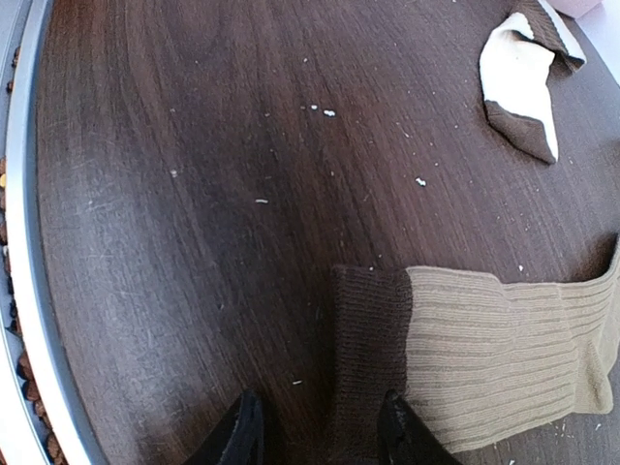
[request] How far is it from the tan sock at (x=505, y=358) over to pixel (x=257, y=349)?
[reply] roughly 111 mm
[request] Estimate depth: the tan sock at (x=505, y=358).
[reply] roughly 126 mm
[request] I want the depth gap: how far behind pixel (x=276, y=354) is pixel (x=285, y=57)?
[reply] roughly 35 mm
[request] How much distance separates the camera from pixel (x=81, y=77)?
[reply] roughly 109 mm
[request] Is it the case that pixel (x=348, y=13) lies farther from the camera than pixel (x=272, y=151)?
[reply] yes
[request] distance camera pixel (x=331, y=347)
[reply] roughly 110 mm
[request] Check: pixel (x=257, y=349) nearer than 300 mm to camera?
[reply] yes
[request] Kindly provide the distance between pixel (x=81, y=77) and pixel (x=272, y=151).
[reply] roughly 95 mm
